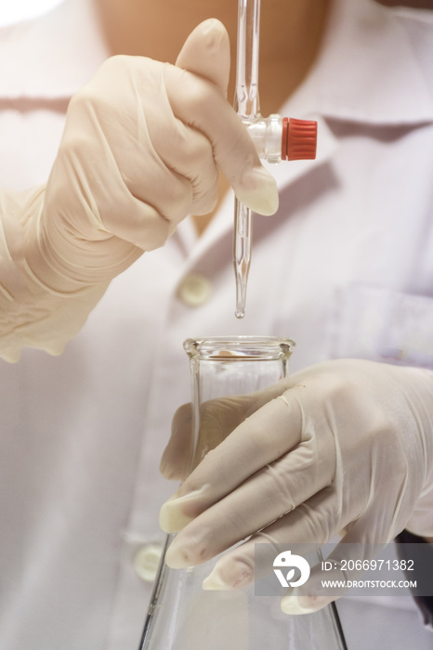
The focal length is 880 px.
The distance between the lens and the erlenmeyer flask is 34 centimetres.
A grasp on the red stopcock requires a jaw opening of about 2 centimetres.
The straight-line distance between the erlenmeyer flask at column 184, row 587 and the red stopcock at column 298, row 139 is 19 centimetres.
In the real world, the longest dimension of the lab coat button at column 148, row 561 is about 2 centimetres.
